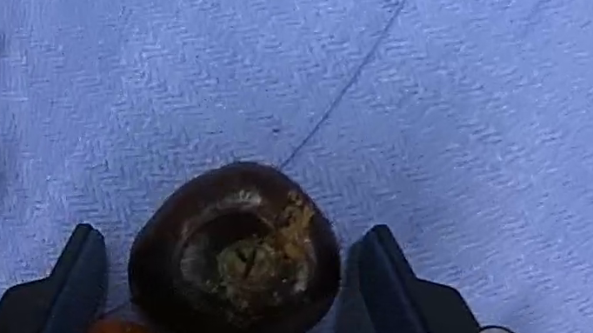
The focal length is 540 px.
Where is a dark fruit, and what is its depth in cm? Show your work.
Location: (235, 263)
Edges: (169, 197), (304, 332)
Span in the image = sqrt((304 - 169)**2 + (332 - 197)**2) = 191 px
Physical span ~ 4.3 cm
Distance from the camera = focal length * physical span / span in the image = 540 * 4.3 / 191 = 12.2 cm
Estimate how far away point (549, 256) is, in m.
0.12
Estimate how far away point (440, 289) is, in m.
0.09
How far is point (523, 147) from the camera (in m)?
0.12
